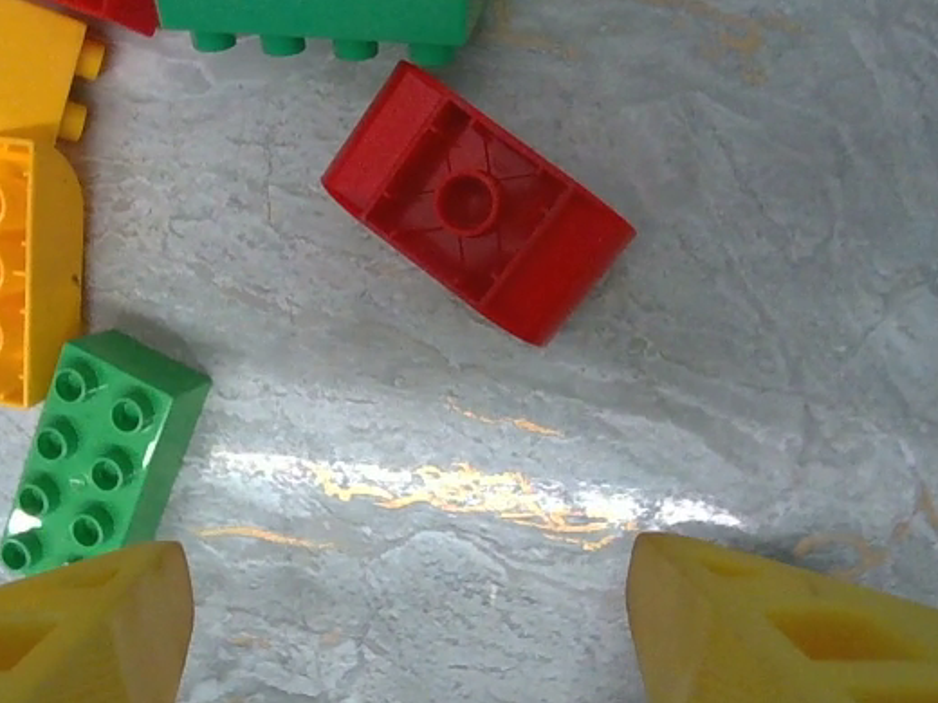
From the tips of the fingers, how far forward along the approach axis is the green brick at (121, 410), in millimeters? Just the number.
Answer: 71
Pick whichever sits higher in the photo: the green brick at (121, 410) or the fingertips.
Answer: the green brick at (121, 410)
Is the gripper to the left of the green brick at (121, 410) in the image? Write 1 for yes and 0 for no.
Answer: 0
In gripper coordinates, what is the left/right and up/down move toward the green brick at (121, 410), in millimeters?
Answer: left 67 / down 21
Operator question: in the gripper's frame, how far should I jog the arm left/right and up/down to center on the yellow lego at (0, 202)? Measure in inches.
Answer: left 3.8 / up 0.9
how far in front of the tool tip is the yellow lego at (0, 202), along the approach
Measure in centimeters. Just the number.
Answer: 9.4
